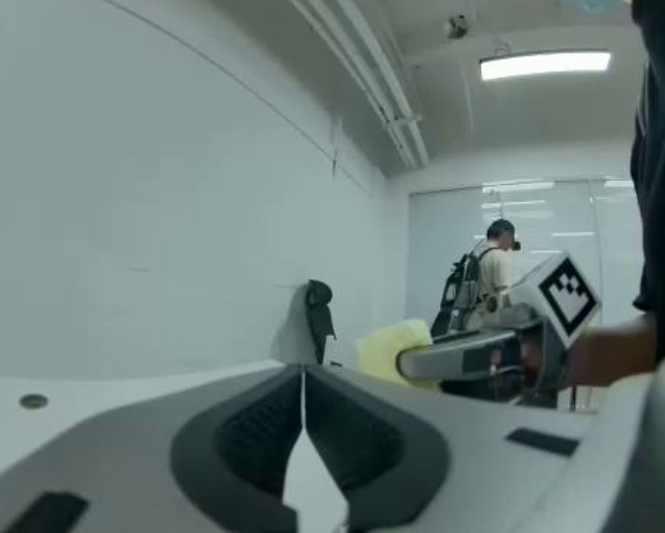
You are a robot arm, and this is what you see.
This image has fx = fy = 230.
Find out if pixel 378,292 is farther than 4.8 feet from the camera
Yes

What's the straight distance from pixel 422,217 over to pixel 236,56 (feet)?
~8.9 feet

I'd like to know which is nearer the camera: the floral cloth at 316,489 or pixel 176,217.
Not in view

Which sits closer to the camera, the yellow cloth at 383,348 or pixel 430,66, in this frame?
The yellow cloth at 383,348

